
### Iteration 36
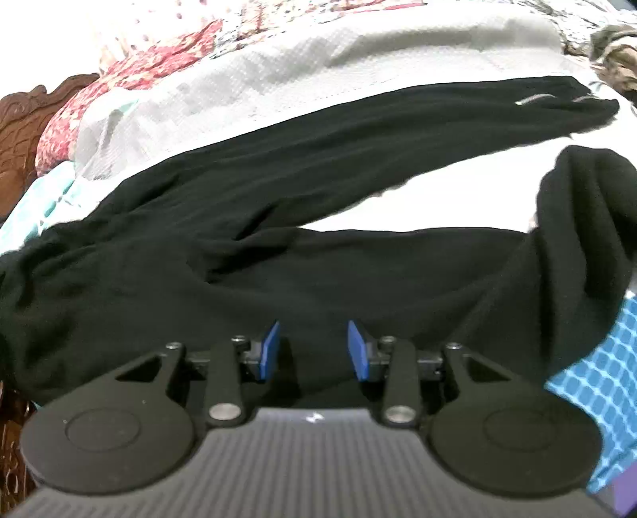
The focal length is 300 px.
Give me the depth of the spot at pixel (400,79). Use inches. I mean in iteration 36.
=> I'd estimate 16.5 inches.
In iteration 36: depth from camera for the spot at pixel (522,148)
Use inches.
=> 8.8 inches from the camera.

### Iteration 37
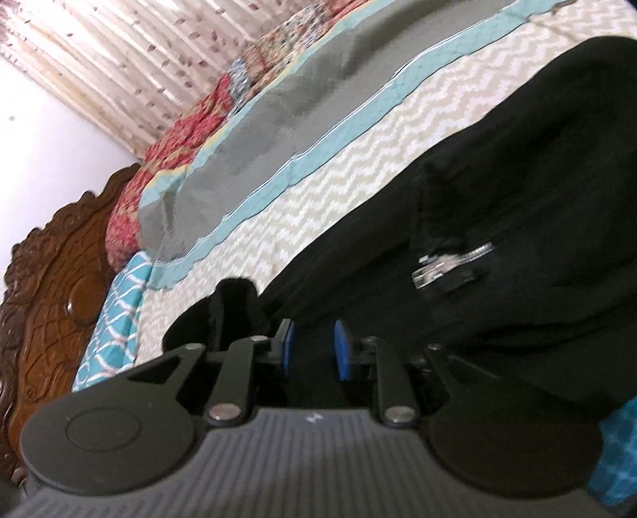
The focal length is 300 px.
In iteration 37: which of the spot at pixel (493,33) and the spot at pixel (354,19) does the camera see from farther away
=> The spot at pixel (354,19), it's more distant.
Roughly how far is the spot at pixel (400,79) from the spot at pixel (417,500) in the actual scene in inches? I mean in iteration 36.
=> approx 20.9 inches
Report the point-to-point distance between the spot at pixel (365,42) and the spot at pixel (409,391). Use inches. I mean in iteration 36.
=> roughly 23.5 inches
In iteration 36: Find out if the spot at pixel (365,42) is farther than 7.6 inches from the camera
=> Yep.
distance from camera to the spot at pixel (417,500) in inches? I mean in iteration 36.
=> I'd estimate 1.3 inches.
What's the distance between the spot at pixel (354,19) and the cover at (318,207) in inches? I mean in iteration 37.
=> Best guess: 19.2 inches.
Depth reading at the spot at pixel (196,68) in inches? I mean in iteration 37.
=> It's about 44.3 inches away.
